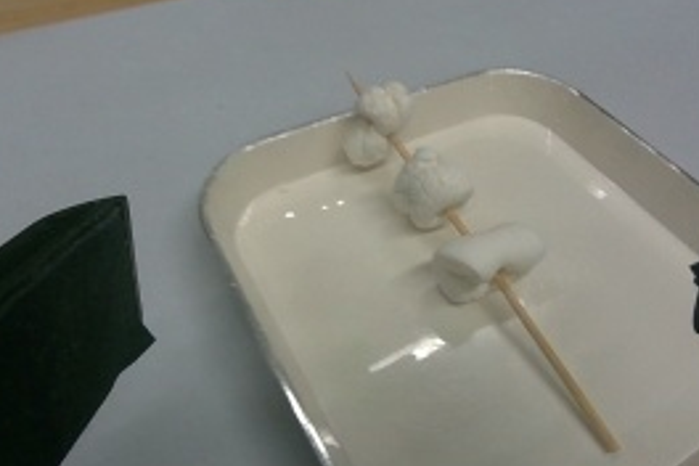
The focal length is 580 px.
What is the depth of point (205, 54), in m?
0.261
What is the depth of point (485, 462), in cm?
14.3
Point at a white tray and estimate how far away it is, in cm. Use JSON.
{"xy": [451, 435], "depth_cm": 14.7}
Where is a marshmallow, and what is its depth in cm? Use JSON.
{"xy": [430, 184], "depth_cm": 18.3}
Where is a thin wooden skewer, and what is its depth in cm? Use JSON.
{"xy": [501, 281], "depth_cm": 17.5}
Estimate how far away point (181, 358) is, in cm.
15.9
